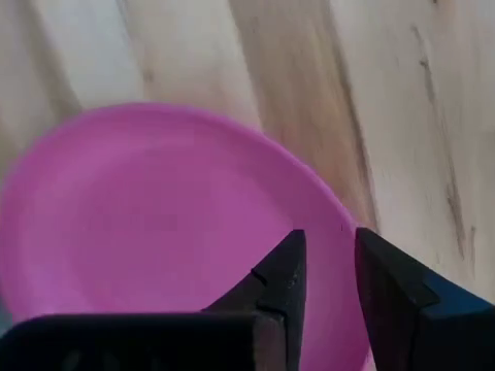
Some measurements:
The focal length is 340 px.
- Sideways move to line up with the magenta plate at (160, 217), please. [centimetres]
- Just about 8.2 centimeters left.
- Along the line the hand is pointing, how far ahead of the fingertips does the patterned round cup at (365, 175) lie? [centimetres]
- I can't spot any patterned round cup.
